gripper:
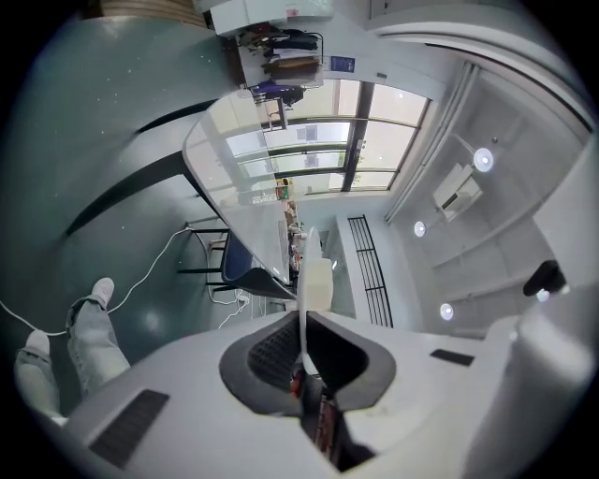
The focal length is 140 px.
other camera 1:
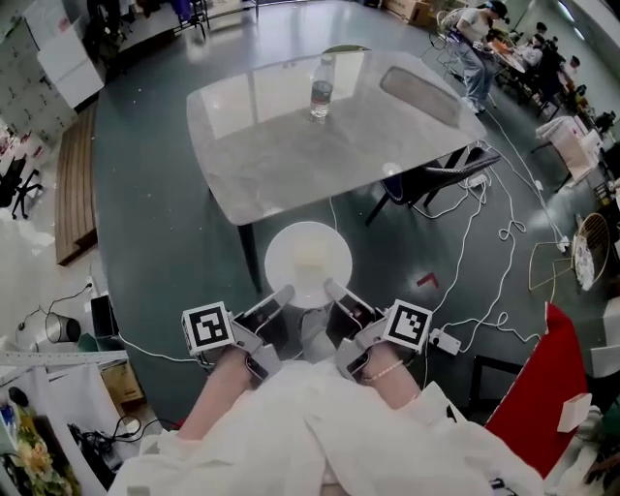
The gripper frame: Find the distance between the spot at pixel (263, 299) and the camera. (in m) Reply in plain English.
Looks like 2.55 metres.
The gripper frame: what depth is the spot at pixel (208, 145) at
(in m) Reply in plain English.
About 0.24 metres from the camera.
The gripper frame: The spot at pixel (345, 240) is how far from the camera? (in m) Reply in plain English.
Roughly 5.58 metres.
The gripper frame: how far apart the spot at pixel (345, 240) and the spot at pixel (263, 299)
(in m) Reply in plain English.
~4.09 metres
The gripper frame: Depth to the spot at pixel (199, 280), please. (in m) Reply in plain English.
Estimated at 1.03 metres.
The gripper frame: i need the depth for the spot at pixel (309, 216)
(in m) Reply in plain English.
Approximately 5.81 metres.
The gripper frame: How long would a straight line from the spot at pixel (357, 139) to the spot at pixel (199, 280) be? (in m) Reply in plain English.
The distance is about 4.60 metres.
